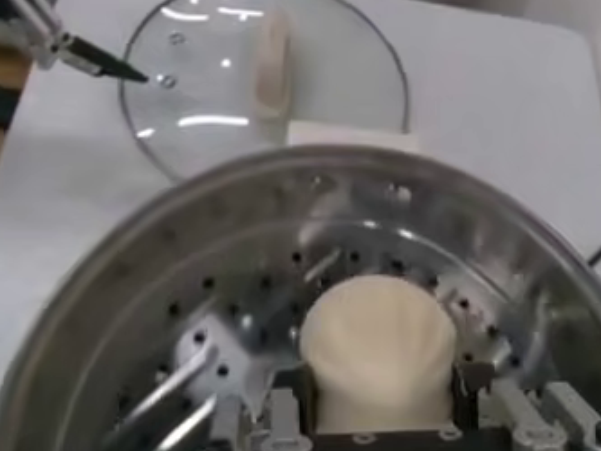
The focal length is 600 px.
distance from camera to the spot at pixel column 372, row 154: 32.0 cm
more remote of the spot at pixel column 441, row 76 and the spot at pixel column 107, row 193: The spot at pixel column 441, row 76
the spot at pixel column 150, row 98 z-depth: 57.3 cm
the spot at pixel column 125, row 157 camera range: 55.1 cm
depth reading for the spot at pixel column 242, row 336: 33.2 cm
the spot at pixel column 562, row 188 distance to camera: 58.2 cm
